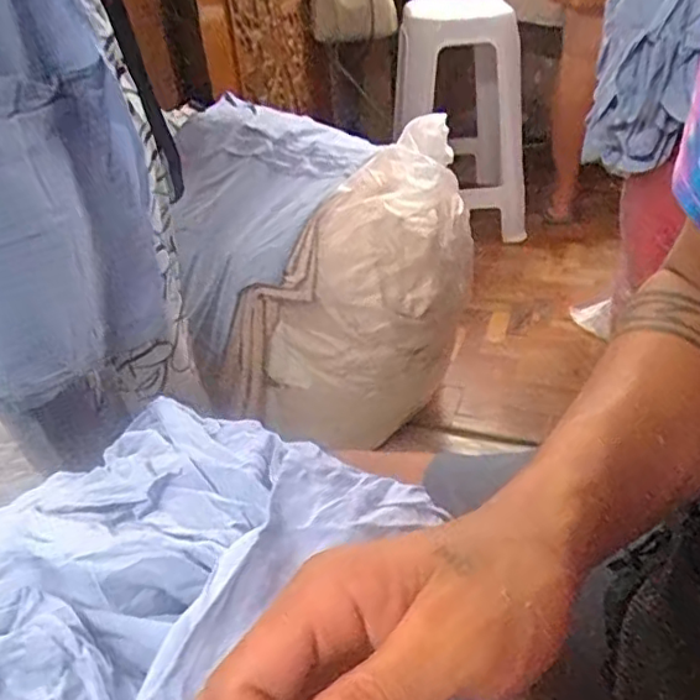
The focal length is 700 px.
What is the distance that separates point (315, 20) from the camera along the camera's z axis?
190.9 cm

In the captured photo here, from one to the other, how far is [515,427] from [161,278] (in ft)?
2.591

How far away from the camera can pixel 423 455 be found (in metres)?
1.363

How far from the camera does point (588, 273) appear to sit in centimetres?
175.1

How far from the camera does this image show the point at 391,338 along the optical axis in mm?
1091

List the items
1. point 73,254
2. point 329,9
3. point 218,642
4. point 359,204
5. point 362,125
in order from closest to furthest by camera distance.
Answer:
point 218,642, point 73,254, point 359,204, point 329,9, point 362,125

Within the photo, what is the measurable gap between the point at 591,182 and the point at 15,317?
1.812 meters

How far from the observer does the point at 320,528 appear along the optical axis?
30.3cm

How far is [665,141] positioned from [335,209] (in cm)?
53.0

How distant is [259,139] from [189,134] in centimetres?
12.3

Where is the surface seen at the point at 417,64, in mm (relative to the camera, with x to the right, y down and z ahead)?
(169, -713, 1749)

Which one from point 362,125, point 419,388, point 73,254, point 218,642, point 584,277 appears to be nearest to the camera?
point 218,642

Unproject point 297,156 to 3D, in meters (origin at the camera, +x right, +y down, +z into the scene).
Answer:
(-0.090, -0.331, 1.195)

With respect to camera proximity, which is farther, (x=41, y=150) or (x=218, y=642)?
(x=41, y=150)

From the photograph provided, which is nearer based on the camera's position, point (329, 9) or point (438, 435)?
point (438, 435)

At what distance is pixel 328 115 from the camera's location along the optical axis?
206.3cm

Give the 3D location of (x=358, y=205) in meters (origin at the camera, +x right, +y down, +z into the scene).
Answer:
(0.012, -0.219, 1.061)

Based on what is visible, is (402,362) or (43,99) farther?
(402,362)

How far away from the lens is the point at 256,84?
1.617 meters

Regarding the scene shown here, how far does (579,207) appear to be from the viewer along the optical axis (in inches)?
83.17

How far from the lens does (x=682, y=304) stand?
0.361 meters

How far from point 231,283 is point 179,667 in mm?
878

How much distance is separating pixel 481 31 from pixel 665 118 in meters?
0.892
